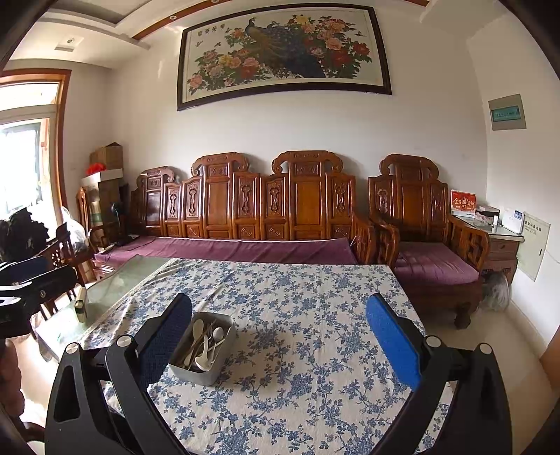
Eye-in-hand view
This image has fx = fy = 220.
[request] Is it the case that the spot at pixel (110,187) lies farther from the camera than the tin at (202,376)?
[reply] Yes
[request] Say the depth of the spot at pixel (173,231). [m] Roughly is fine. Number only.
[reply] 1.77
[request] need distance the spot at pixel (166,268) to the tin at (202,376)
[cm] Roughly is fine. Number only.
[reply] 71
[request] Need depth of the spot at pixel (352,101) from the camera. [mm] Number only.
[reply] 1338
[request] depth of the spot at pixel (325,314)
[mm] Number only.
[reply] 620
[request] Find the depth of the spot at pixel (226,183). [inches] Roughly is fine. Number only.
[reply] 65
